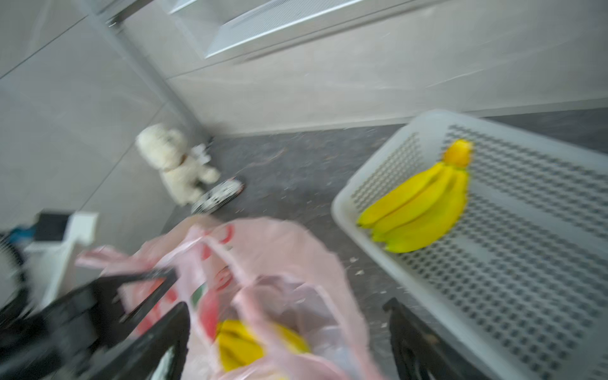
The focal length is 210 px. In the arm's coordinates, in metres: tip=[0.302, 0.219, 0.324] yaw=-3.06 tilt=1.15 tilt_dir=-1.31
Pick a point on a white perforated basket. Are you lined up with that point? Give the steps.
White perforated basket: pixel (509, 280)
Spot straight below the gripper: (367, 350)
Offset right in the picture ≈ 0.211 m
Offset up in the picture ≈ 0.076 m
Picture right, in the arm's axes = (cos(yaw), sin(yaw)) = (cos(-3.06), sin(-3.06)) = (-0.997, -0.082)
Picture up, in the arm's axes = (-sin(yaw), cos(yaw)) = (0.082, -0.997)
Move = offset right × picture right + offset up × picture up = 0.211 × (-0.997, -0.082) + 0.076 × (0.082, -0.997) = (-0.204, -0.093) m
Goal = tip + move = (0.302, 0.219) + (-0.204, -0.093) = (0.098, 0.126) m
Distance to move = √((-0.204)² + (-0.093)²) = 0.224 m
Lined up (within 0.02 m)? 0.224 ≥ 0.02, so no
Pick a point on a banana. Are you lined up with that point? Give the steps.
Banana: pixel (416, 234)
Spot straight below the gripper: (367, 350)
Offset right in the picture ≈ 0.098 m
Offset up in the picture ≈ 0.118 m
Picture right, in the arm's axes = (cos(yaw), sin(yaw)) = (cos(-3.06), sin(-3.06)) = (-0.997, -0.082)
Picture up, in the arm's axes = (-sin(yaw), cos(yaw)) = (0.082, -0.997)
Move = offset right × picture right + offset up × picture up = 0.098 × (-0.997, -0.082) + 0.118 × (0.082, -0.997) = (-0.088, -0.126) m
Goal = tip + move = (0.302, 0.219) + (-0.088, -0.126) = (0.214, 0.093) m
Distance to move = √((-0.088)² + (-0.126)²) = 0.154 m
Lined up (within 0.02 m)? 0.154 ≥ 0.02, so no
